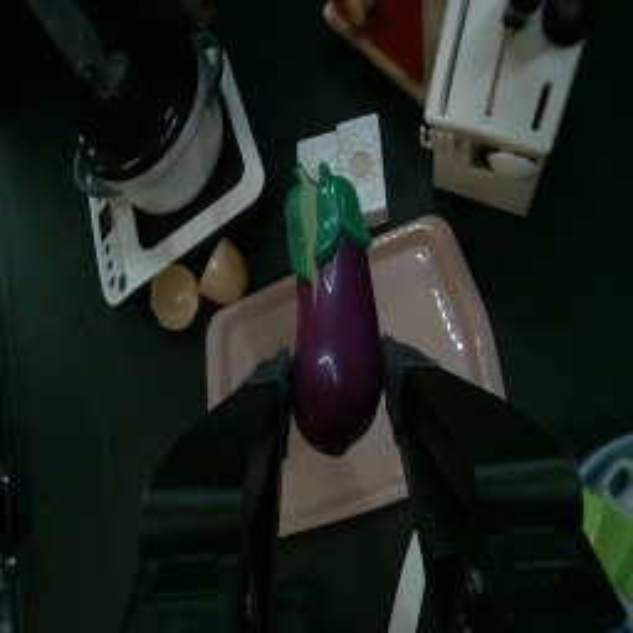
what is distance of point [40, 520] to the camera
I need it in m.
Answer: 0.386 m.
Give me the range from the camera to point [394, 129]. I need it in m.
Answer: 0.375 m.
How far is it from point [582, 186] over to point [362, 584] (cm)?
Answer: 29.8 cm.
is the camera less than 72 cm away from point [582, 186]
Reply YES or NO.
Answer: YES.
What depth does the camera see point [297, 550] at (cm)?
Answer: 31.4 cm.
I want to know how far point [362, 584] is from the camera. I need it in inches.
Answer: 11.6 in.
